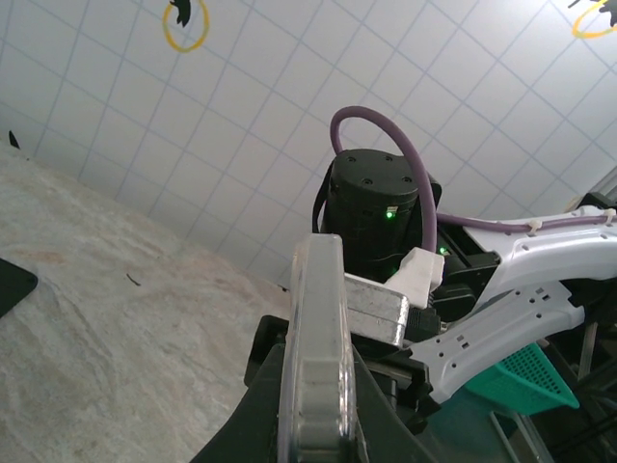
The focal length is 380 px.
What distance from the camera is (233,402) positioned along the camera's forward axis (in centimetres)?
46.0

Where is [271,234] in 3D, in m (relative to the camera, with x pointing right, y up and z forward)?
(-0.070, -0.003, 0.733)

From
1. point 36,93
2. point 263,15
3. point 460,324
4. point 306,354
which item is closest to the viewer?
point 306,354

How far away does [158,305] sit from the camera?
1.674ft

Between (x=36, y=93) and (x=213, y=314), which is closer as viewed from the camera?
(x=213, y=314)

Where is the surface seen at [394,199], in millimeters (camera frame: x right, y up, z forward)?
(51, 20, 223)

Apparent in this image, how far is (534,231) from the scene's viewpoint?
34.4cm

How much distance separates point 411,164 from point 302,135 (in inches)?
17.13

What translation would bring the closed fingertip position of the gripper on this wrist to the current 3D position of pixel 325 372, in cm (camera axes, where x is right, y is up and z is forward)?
(0.2, 0.8, -2.9)

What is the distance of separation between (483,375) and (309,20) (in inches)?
28.17

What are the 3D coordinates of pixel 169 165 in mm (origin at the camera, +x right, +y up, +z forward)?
(-246, 121, 669)

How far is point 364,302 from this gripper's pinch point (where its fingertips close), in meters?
0.07

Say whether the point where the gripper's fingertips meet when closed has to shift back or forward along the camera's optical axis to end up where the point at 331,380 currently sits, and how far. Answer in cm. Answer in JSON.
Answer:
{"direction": "back", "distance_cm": 3.0}

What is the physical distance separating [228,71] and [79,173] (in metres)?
0.33

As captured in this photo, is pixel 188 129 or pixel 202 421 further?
pixel 188 129

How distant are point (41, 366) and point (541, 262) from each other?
1.580 ft

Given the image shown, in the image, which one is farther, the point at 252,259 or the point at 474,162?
the point at 252,259

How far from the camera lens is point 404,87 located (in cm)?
61.0

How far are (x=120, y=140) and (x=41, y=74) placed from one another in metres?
0.15

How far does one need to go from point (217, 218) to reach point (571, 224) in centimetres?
55.5

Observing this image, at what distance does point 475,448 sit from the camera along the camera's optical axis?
0.67 meters

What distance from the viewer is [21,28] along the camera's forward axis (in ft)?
1.86

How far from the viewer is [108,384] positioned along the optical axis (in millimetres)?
392

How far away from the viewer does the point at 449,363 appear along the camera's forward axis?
1.439 ft

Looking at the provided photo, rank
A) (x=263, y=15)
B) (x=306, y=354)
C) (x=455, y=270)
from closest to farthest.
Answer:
(x=306, y=354) < (x=455, y=270) < (x=263, y=15)

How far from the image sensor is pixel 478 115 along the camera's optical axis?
63.1cm

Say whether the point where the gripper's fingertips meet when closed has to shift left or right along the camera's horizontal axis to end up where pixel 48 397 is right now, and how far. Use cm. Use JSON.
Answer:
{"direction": "left", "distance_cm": 24.4}
